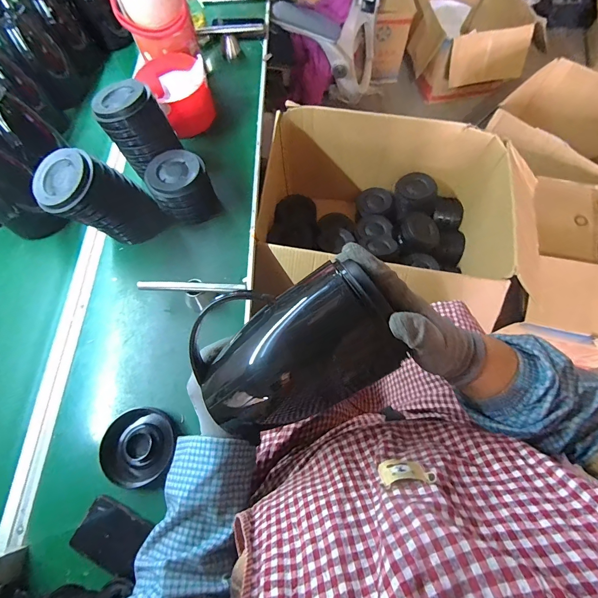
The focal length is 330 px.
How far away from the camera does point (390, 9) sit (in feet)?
5.566

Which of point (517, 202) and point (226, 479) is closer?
point (226, 479)

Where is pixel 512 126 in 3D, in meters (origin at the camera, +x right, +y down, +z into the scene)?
(0.924, -0.747, 1.413)

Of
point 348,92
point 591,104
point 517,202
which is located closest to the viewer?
point 517,202

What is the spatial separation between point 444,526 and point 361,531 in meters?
0.072

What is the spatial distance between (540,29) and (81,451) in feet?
8.397

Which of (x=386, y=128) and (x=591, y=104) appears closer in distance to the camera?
(x=386, y=128)

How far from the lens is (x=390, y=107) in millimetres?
2033

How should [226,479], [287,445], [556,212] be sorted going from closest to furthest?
[226,479]
[287,445]
[556,212]

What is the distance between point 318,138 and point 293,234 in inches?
12.74

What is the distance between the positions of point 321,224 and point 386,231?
221 mm

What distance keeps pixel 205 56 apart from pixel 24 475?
115.8 centimetres

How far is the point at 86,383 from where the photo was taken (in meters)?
0.608

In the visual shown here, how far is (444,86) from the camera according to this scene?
1778 millimetres

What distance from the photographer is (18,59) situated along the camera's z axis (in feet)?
2.570

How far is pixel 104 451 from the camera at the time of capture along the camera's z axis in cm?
53.1

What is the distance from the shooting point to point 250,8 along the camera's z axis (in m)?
1.082

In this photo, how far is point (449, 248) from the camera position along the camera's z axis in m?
0.991

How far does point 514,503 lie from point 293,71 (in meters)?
1.528

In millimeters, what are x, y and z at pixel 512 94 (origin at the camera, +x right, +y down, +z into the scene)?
(1141, -1092, 1750)

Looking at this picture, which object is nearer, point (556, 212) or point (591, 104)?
point (556, 212)

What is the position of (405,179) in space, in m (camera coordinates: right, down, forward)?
(0.341, -0.382, 1.045)

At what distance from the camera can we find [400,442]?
0.334 meters
